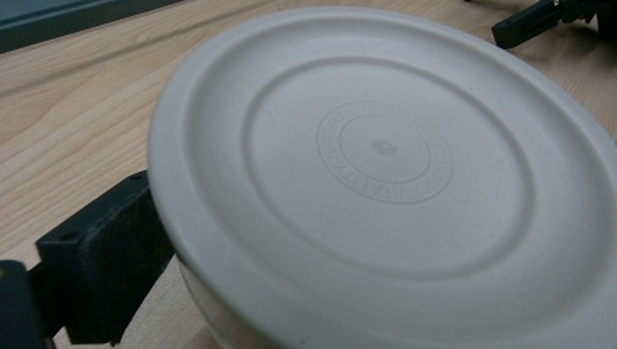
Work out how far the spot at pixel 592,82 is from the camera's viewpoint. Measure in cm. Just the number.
24.6

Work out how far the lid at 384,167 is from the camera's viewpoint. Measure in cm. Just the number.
5.5

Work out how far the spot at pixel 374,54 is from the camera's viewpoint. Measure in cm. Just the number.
7.0

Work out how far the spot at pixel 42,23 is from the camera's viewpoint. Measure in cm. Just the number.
19.7

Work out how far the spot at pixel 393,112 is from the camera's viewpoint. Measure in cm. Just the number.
6.3

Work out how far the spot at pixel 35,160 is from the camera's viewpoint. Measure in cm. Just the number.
14.4

